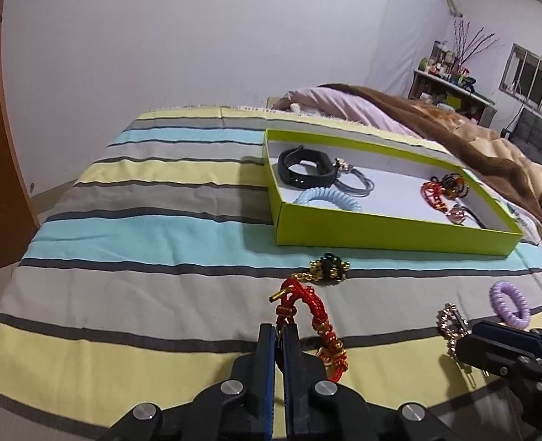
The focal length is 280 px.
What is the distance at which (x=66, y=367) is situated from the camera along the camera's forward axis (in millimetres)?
101

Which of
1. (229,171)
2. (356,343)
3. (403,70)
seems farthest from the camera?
(403,70)

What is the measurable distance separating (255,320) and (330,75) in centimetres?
175.9

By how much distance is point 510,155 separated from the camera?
25.97 inches

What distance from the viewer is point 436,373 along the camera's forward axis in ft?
0.414

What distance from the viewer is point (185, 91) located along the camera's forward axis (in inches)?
45.56

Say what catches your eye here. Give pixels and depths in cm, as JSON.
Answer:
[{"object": "striped bedsheet", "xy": [124, 222], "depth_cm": 19.3}]

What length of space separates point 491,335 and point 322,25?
1677 millimetres

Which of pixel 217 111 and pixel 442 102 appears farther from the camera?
pixel 442 102

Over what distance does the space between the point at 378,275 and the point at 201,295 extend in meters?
0.120

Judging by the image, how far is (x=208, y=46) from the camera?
3.539 feet

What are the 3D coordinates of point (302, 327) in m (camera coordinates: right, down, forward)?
(0.017, 0.058, 0.146)

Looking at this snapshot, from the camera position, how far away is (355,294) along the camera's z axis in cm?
17.0

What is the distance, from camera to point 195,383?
0.112 m

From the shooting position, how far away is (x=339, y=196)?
244mm

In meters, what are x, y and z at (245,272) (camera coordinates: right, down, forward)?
(-0.016, 0.032, 0.172)

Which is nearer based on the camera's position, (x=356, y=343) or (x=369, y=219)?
(x=356, y=343)

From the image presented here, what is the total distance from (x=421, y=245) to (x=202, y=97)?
4.157ft
